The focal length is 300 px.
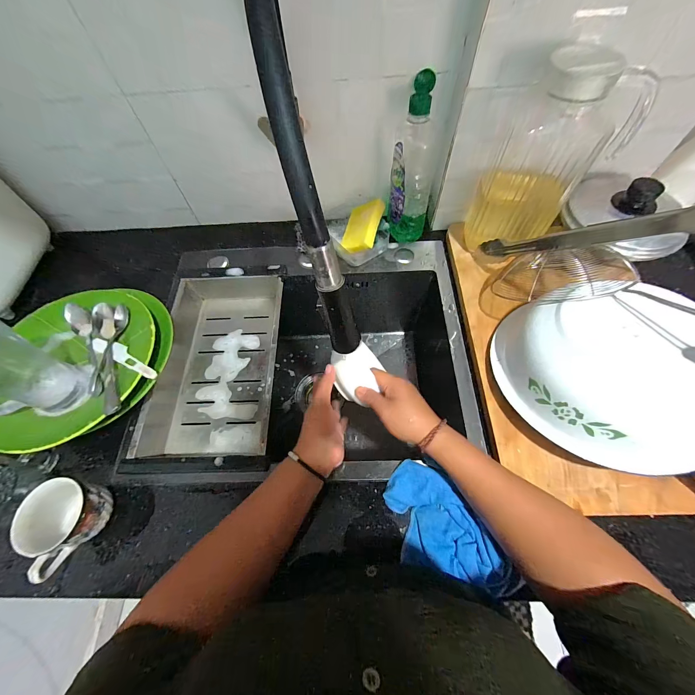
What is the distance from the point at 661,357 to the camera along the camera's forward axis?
31.8 cm

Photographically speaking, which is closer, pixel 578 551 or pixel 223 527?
pixel 578 551

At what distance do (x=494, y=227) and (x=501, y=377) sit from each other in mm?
326

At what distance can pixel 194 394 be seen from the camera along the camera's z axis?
51.2cm

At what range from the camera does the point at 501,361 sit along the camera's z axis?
0.43m

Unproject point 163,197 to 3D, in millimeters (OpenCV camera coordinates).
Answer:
(-353, -289, 572)

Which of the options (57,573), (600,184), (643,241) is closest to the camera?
(57,573)

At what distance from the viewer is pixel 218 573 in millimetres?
291

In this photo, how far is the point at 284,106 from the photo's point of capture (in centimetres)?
19.9

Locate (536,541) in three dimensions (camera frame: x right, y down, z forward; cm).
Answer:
(17.7, 18.2, 27.9)

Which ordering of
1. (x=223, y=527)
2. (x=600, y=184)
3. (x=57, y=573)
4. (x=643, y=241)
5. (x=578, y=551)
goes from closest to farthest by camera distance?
1. (x=578, y=551)
2. (x=223, y=527)
3. (x=57, y=573)
4. (x=643, y=241)
5. (x=600, y=184)

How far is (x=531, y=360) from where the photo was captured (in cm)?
36.9

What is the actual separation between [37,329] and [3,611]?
0.73 metres

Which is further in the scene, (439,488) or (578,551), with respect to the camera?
(439,488)

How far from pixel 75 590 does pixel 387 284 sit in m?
0.63

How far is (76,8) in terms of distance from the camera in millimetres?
361

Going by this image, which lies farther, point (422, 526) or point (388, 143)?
point (388, 143)

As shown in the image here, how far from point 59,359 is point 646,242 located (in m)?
0.87

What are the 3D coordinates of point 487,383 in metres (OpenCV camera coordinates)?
(0.202, 0.052, 0.431)

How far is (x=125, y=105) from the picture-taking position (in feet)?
1.44

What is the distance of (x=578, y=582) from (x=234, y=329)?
0.57 metres

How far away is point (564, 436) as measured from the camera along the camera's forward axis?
0.35 m

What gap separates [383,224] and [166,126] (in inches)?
15.26
